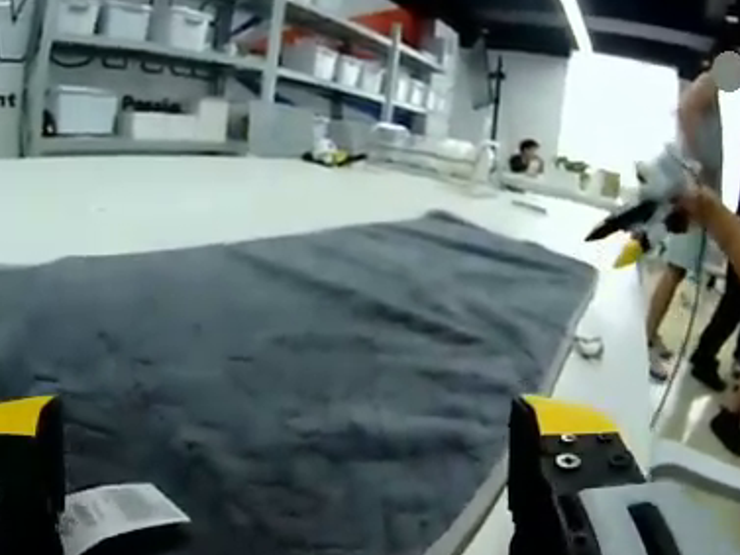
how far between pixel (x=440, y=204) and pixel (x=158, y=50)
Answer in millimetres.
~1871 millimetres
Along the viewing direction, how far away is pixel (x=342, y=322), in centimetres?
About 29.6 centimetres from the camera.
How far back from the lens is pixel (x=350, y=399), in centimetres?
Depth: 21.3 centimetres.
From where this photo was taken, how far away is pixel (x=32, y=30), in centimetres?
Close to 151.7 centimetres.
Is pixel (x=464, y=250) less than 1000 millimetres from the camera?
Yes.
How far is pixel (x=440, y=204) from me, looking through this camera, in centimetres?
Its depth is about 98.4 centimetres.
